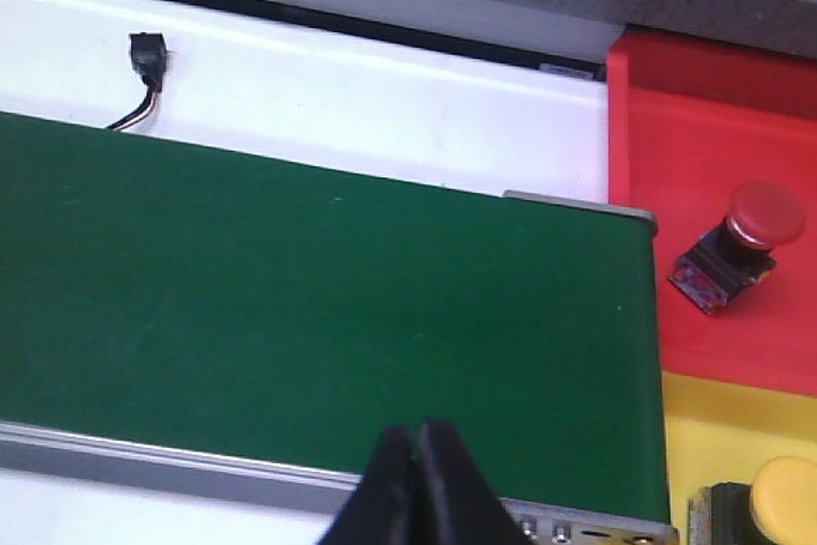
Sweeping upward from the bottom border of the picture, would the yellow button at 764,517 be reached after the red button at 740,244?
=> no
In normalised coordinates running from -1 at the left edge to +1 at the right edge, is the yellow tray at 813,434's horizontal coordinate positive or negative?
=> positive
